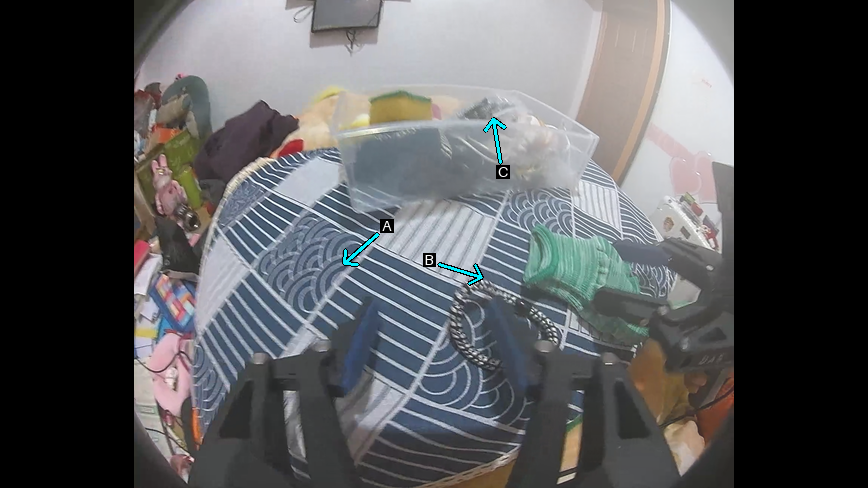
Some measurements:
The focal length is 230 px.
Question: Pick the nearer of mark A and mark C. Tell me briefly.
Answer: Looking at mark A and mark C, the camera sits closer to mark A.

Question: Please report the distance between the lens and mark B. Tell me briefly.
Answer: The range from the camera to mark B is 15.1 cm.

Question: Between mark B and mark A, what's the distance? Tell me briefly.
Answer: Between mark B and mark A, the distance is 9.4 cm.

